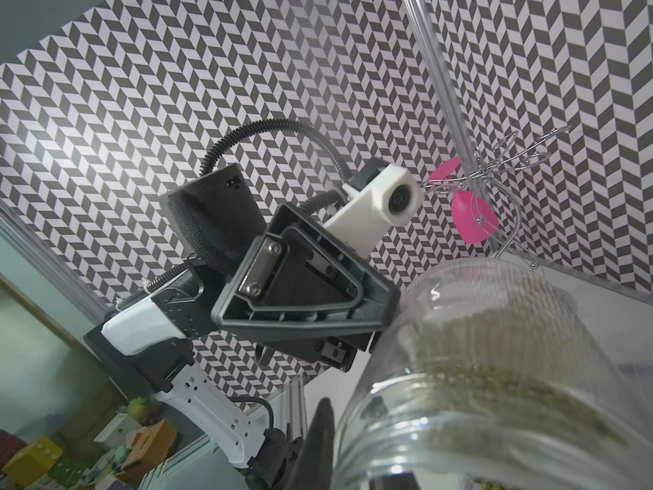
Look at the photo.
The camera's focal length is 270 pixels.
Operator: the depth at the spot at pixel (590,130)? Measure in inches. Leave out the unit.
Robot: 16.8
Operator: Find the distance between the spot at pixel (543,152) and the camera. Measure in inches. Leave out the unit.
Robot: 20.7
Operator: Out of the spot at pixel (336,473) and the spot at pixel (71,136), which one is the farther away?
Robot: spot at pixel (71,136)
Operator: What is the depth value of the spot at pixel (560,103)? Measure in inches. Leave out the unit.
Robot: 17.7
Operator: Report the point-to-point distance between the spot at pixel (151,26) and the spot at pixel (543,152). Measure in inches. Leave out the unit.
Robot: 31.1
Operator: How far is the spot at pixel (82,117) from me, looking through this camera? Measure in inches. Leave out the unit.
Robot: 22.2
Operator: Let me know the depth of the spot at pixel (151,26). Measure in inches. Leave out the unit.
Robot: 21.7
